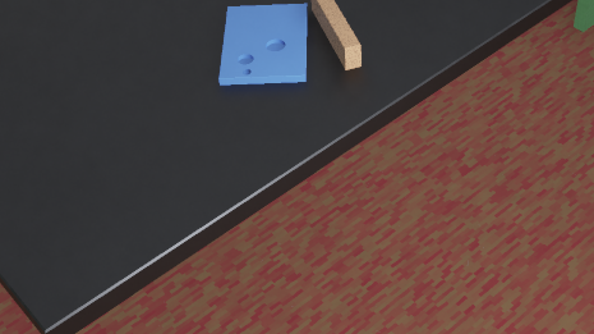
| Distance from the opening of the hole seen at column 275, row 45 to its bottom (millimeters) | 6 |
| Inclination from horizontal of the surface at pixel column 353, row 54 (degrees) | 89 |
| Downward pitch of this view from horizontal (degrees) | 46 |
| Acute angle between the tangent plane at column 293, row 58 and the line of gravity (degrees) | 90 |
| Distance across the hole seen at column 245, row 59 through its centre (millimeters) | 20 |
